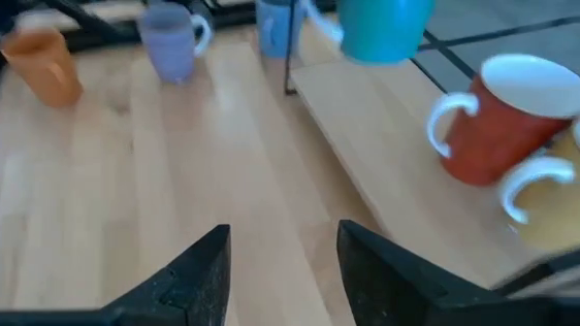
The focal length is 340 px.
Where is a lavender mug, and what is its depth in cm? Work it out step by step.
Position in the image: (168, 24)
Opposite edges: (138, 22), (196, 56)
Size in pixels = sqrt((196 - 138)^2 + (56 - 22)^2) = 67 px
Actual size: about 10.3 cm
Depth = focal length * actual size / size in pixels = 340 * 10.3 / 67 = 52.3 cm
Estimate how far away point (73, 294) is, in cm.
36.8
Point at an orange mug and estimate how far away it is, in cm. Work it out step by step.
Position in the image: (35, 52)
Opposite edges: (25, 80), (68, 50)
Size in pixels = sqrt((68 - 25)^2 + (80 - 50)^2) = 52 px
Actual size: about 7.7 cm
Depth = focal length * actual size / size in pixels = 340 * 7.7 / 52 = 50.3 cm
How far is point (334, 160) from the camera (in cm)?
47.5
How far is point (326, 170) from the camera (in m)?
0.465
